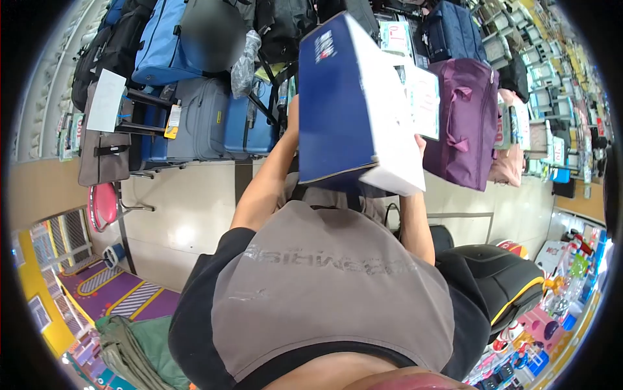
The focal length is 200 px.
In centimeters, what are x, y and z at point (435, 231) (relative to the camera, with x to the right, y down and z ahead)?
(113.6, 35.5, 160.5)

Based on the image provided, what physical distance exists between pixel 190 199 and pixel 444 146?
6.543 ft

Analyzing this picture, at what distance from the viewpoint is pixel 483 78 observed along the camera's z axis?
464 millimetres

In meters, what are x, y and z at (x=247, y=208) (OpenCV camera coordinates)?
(-0.124, 0.027, 0.361)

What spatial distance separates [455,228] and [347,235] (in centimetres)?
220.0

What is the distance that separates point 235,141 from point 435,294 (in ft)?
2.87

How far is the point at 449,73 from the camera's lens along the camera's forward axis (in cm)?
54.3

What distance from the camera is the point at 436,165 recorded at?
69.0 cm

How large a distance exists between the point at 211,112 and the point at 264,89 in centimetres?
27.9

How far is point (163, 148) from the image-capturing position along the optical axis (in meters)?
0.84

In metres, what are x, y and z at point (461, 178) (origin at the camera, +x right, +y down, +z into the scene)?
(0.564, -0.061, 0.611)

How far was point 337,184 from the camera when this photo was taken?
0.46 metres

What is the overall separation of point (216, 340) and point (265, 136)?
30.99 inches

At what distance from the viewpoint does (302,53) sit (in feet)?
1.05

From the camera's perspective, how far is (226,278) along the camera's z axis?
0.660 ft

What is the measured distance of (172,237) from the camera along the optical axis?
1792mm

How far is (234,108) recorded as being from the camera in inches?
31.37

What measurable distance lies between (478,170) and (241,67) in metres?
0.85
